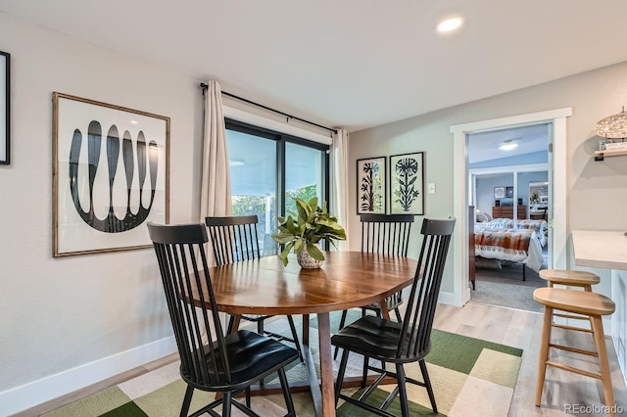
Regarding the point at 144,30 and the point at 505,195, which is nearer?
the point at 144,30

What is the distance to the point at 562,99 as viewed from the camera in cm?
286

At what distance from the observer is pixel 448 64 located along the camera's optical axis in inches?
97.6

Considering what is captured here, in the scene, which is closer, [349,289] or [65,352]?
[349,289]

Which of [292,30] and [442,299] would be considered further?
[442,299]

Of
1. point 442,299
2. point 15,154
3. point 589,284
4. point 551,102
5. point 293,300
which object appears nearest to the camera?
point 293,300

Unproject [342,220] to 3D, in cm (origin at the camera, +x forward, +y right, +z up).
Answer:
(417, 39, -17)

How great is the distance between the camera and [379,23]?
1.92 meters

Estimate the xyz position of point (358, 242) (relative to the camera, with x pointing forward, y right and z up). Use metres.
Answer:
(4.34, 0.63, -0.48)

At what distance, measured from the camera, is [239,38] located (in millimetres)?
2053

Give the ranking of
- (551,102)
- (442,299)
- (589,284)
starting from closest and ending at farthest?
(589,284), (551,102), (442,299)

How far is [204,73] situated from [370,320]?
226 cm

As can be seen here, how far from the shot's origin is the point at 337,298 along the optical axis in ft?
4.08

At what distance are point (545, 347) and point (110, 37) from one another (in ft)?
10.6

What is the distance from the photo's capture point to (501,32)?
6.75 feet

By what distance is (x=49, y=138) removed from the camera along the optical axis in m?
1.86

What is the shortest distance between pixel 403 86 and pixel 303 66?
1.03 metres

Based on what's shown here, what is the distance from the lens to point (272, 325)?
296 centimetres

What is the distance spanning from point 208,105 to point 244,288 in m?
1.80

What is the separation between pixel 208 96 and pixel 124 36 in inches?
27.7

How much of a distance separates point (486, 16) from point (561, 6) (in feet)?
1.36

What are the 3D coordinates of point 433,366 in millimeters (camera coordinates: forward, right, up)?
(2178, 851, -1122)

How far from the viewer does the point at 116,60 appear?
2133 mm
